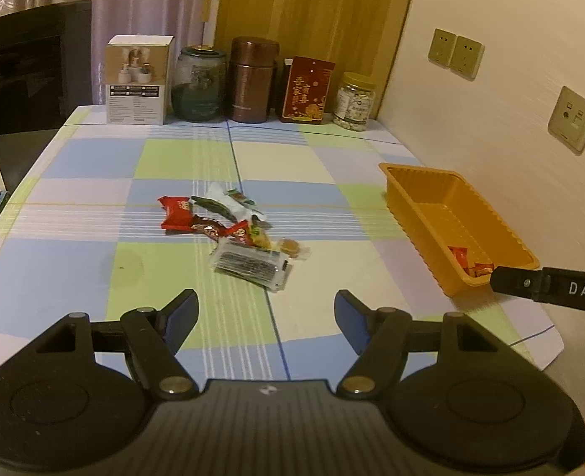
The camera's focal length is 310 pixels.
Is the point at <93, 172> less than 20 centimetres out from the lens? Return a boolean.
false
Is the point at <144, 359> less than 20 centimetres out from the lens? Return a boolean.
true
Is the point at <104, 299> less than 10 centimetres out from the lens? Return a boolean.
false
